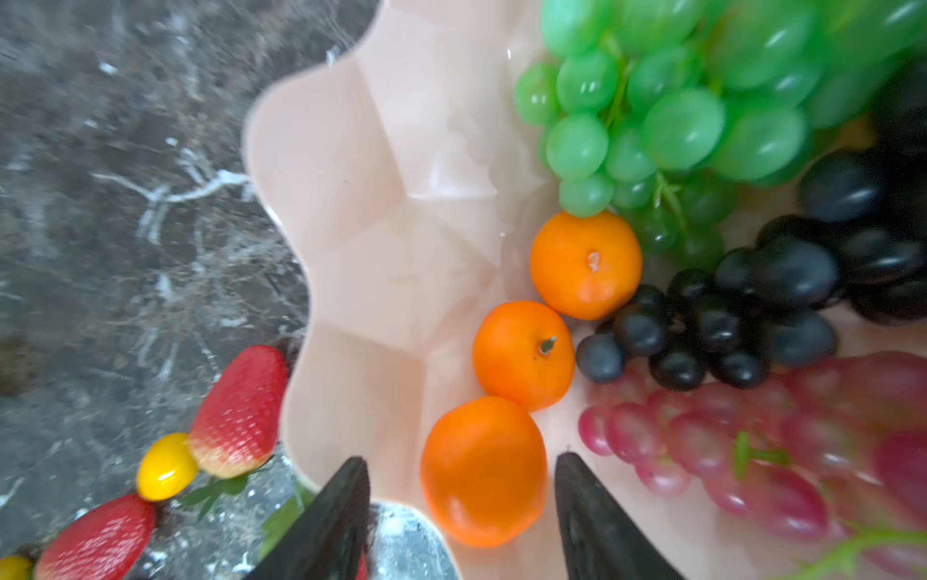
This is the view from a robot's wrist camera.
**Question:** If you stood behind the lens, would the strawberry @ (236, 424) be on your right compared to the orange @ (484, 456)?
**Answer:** No.

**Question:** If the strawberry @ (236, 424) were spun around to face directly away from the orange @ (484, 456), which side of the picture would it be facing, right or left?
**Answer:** Left.

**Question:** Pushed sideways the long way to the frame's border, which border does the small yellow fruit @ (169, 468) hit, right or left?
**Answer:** Right.

